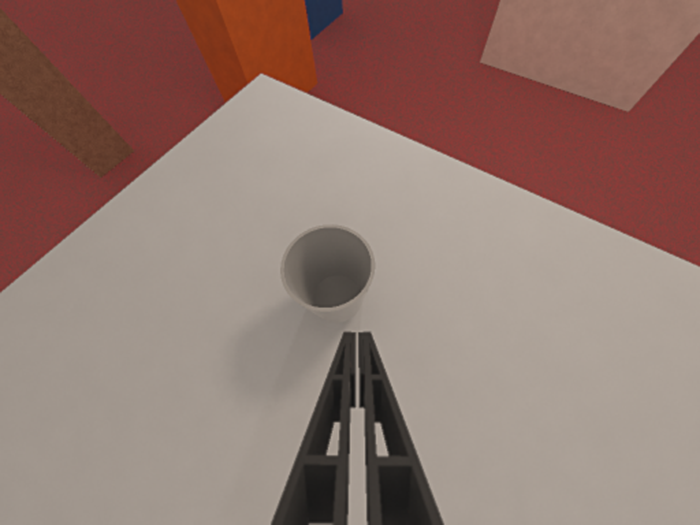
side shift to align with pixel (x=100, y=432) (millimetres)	244 to the left
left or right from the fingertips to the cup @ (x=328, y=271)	left
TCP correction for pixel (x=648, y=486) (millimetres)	242 to the right, then 189 down
